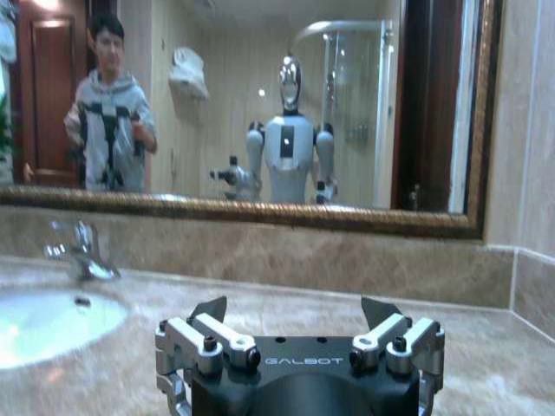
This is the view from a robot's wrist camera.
Prompt: What's the depth of the sink in this frame?
Response: 574 millimeters.

Prompt: I'd like the distance from the camera to the surface at (232, 151).
Response: 2649 millimeters.

